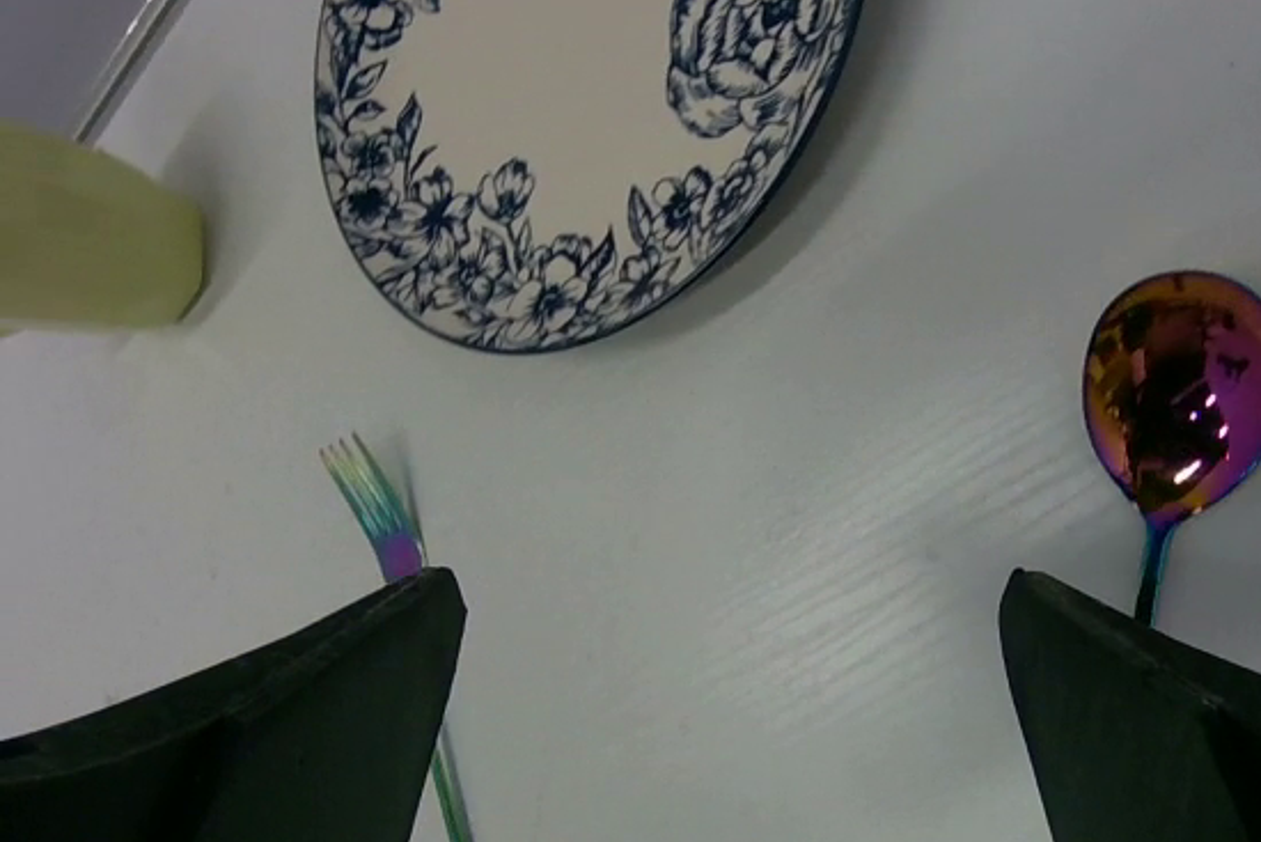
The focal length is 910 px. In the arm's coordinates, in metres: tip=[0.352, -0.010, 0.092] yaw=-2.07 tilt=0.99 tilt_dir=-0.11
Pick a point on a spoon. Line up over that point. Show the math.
Spoon: at (1181, 393)
Spot straight below the gripper: (922, 552)
Offset right in the picture ≈ 0.063 m
Offset up in the picture ≈ 0.035 m
Picture right, in the arm's axes = (cos(yaw), sin(yaw)) = (cos(-2.07), sin(-2.07)) = (-0.479, -0.878)
Picture up, in the arm's axes = (-sin(yaw), cos(yaw)) = (0.878, -0.479)
Move = offset right × picture right + offset up × picture up = 0.063 × (-0.479, -0.878) + 0.035 × (0.878, -0.479) = (0.001, -0.072) m
New position = tip + move = (0.352, -0.010) + (0.001, -0.072) = (0.353, -0.082) m
Length of the move = √(0.001² + (-0.072)²) = 0.072 m
Lined up to begin with (within 0.02 m)? 0.072 ≥ 0.02, so no
